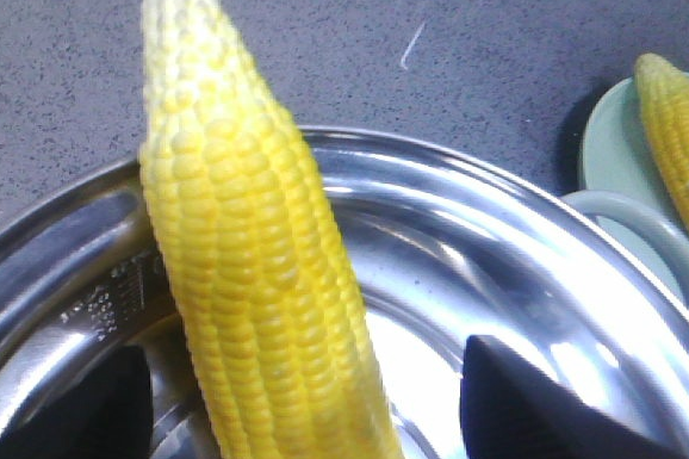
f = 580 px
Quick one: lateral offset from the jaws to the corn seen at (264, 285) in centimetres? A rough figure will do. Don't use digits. Left by one centimetre.
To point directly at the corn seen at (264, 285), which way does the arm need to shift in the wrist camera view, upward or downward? Up.
